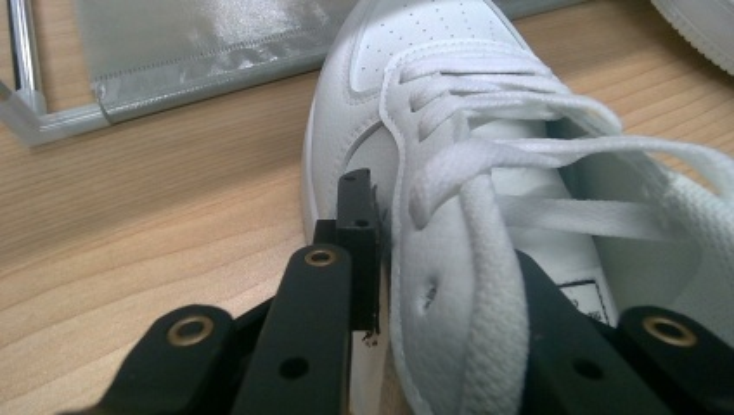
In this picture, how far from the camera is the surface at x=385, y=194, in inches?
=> 3.9 inches.
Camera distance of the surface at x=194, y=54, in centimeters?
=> 20.0 centimeters.
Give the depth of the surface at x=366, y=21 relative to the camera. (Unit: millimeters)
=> 140 millimeters.
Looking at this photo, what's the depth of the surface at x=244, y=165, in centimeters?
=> 17.5 centimeters.
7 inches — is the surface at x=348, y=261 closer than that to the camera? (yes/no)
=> Yes.
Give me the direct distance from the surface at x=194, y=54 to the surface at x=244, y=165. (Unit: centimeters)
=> 7.6 centimeters.
